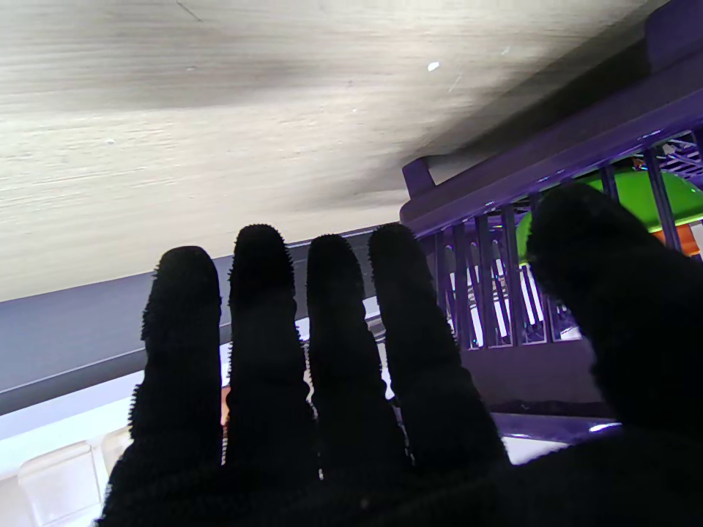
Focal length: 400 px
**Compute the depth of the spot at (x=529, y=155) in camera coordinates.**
about 24.2 cm

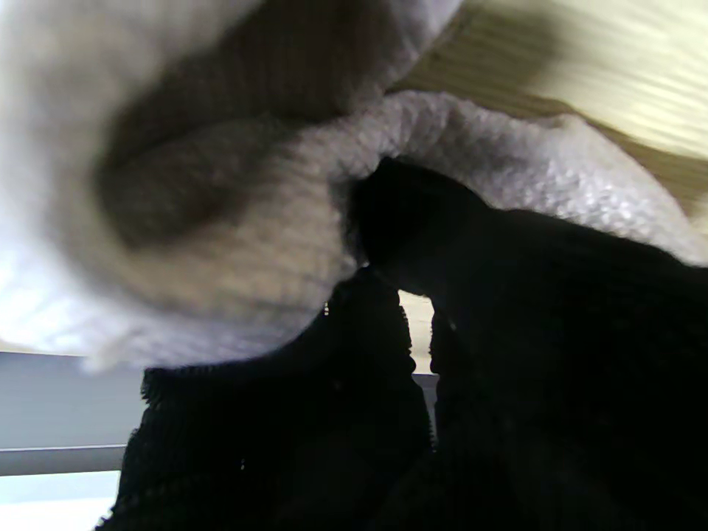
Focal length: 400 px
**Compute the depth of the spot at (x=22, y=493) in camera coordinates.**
about 42.9 cm

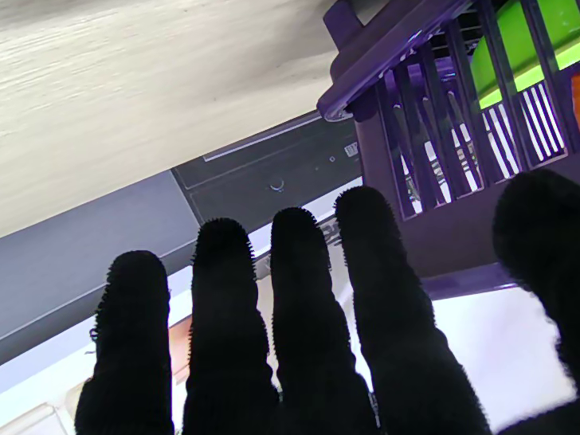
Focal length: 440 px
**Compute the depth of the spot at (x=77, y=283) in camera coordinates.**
about 49.9 cm

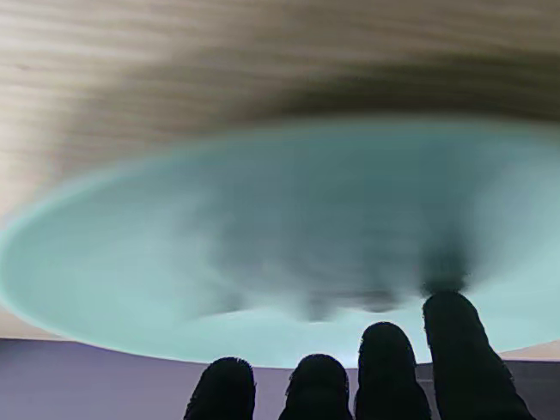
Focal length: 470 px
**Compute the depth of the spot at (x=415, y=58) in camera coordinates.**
about 7.8 cm

